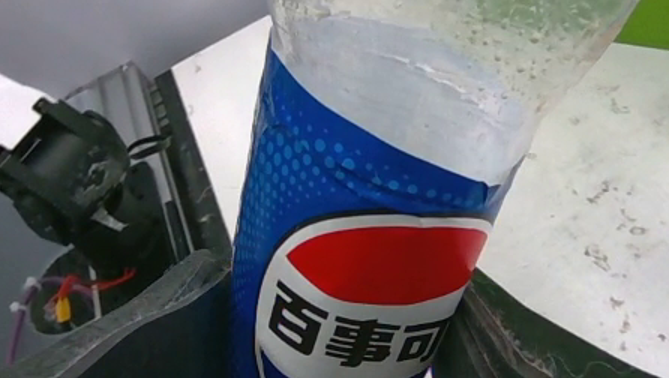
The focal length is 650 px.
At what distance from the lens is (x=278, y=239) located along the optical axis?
4.23 inches

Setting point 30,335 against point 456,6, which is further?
point 30,335

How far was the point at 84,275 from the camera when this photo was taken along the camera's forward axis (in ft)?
1.842

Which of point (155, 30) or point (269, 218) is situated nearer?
point (269, 218)

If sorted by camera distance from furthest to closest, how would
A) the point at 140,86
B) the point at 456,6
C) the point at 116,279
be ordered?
the point at 140,86
the point at 116,279
the point at 456,6

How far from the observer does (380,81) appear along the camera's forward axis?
0.094 metres

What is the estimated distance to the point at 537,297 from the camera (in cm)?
42.0

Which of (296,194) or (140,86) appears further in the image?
(140,86)

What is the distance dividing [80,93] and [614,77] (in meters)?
0.580

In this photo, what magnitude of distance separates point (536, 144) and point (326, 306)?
426 mm

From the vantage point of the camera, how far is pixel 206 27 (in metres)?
0.776

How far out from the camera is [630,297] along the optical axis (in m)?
0.399

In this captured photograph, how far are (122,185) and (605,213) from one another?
14.23 inches

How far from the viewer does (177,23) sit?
75.9 cm

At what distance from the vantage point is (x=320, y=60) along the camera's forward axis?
0.315ft

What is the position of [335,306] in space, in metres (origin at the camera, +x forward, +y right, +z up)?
(0.106, 0.000, -0.019)

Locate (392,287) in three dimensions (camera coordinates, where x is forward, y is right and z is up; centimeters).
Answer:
(10.3, 0.9, -1.6)

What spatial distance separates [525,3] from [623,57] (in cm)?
48.9

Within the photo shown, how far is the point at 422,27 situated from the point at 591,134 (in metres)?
0.437

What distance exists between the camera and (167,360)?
0.309 ft

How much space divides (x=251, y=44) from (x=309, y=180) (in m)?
0.649

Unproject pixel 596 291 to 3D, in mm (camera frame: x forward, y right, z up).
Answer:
(410, 166, -65)

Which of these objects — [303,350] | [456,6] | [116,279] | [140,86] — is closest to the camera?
[456,6]
